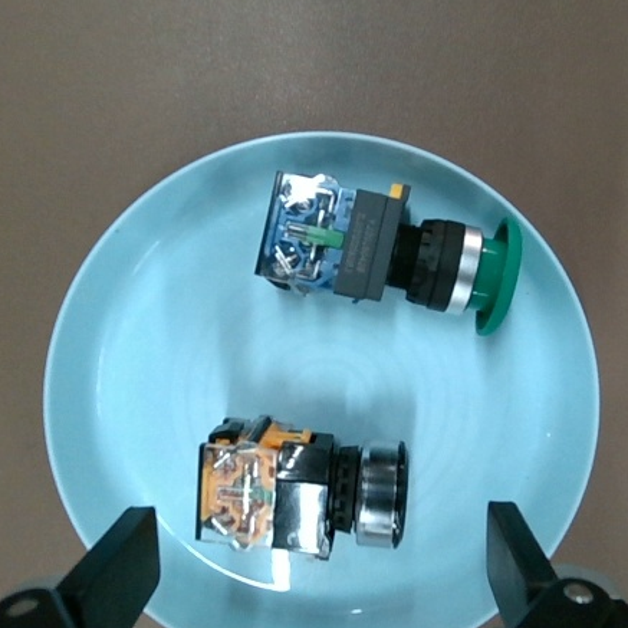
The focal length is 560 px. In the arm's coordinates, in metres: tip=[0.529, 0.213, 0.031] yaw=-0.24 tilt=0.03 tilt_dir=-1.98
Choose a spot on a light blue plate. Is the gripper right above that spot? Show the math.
Light blue plate: pixel (98, 328)
Spot straight below the gripper: (328, 497)
Offset right in the image: about -0.080 m
Offset up in the image: about 0.053 m
Image right, in the arm's axes = (cos(yaw), sin(yaw)) = (cos(-0.24), sin(-0.24)) = (0.971, -0.238)
Image up, in the arm's axes = (-sin(yaw), cos(yaw)) = (0.238, 0.971)
Move = offset right * image right + offset up * image up = -0.080 * (0.971, -0.238) + 0.053 * (0.238, 0.971) = (-0.065, 0.071) m
Target = tip + move = (0.529, 0.213) + (-0.065, 0.071) = (0.464, 0.284) m
Distance to move = sqrt((-0.065)^2 + 0.071^2) = 0.096 m
Lined up (within 0.02 m)? 0.096 >= 0.02, so no
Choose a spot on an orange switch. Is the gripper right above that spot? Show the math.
Orange switch: pixel (299, 493)
Spot straight below the gripper: (328, 497)
Offset right in the image: about -0.009 m
Offset up in the image: about 0.002 m
Image right, in the arm's axes = (cos(yaw), sin(yaw)) = (cos(-0.24), sin(-0.24)) = (0.971, -0.238)
Image up, in the arm's axes = (-sin(yaw), cos(yaw)) = (0.238, 0.971)
Move = offset right * image right + offset up * image up = -0.009 * (0.971, -0.238) + 0.002 * (0.238, 0.971) = (-0.008, 0.004) m
Target = tip + move = (0.529, 0.213) + (-0.008, 0.004) = (0.521, 0.217) m
Distance to move = sqrt((-0.008)^2 + 0.004^2) = 0.009 m
Lined up (within 0.02 m)? 0.009 < 0.02, so yes
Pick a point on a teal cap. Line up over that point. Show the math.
Teal cap: pixel (499, 276)
Spot straight below the gripper: (328, 497)
Offset right in the image: about 0.054 m
Offset up in the image: about 0.069 m
Image right, in the arm's axes = (cos(yaw), sin(yaw)) = (cos(-0.24), sin(-0.24)) = (0.971, -0.238)
Image up, in the arm's axes = (-sin(yaw), cos(yaw)) = (0.238, 0.971)
Move = offset right * image right + offset up * image up = 0.054 * (0.971, -0.238) + 0.069 * (0.238, 0.971) = (0.069, 0.054) m
Target = tip + move = (0.529, 0.213) + (0.069, 0.054) = (0.598, 0.267) m
Distance to move = sqrt(0.069^2 + 0.054^2) = 0.088 m
Lined up before the move (within 0.02 m)? 0.088 >= 0.02, so no
